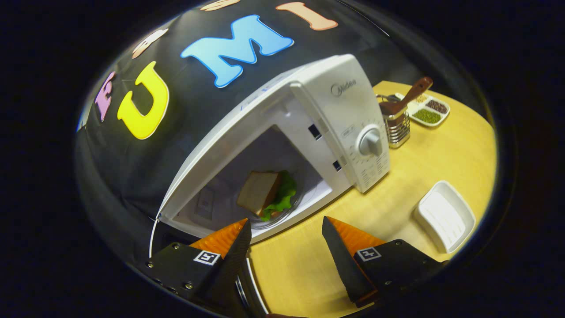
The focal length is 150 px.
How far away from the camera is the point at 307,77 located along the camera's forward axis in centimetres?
9.2

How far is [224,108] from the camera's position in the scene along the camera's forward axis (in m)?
0.409

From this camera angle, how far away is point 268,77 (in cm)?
38.8

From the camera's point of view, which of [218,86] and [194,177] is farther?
[218,86]

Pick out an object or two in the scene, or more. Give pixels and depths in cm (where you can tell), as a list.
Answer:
- white box-shaped microwave oven [309,132]: 14.6 cm
- pale wooden table [397,194]: 18.6 cm
- clear round glass turntable [283,211]
- white ribbed rectangular tray [445,217]

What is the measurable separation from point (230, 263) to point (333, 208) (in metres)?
0.237

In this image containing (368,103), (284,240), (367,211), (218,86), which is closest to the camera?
(368,103)

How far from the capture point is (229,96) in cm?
39.3

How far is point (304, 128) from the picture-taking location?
14.2 cm

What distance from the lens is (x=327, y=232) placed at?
12.5 centimetres

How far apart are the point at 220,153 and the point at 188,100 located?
0.408 meters

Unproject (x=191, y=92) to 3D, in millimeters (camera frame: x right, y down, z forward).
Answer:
(-311, -267, 344)

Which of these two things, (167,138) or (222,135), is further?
(167,138)

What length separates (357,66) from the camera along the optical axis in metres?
0.092

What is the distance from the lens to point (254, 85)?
0.395m

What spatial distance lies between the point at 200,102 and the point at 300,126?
0.422m

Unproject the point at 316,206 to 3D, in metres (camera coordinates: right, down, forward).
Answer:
(0.061, 0.095, 0.246)

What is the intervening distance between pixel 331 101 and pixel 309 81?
2.8cm
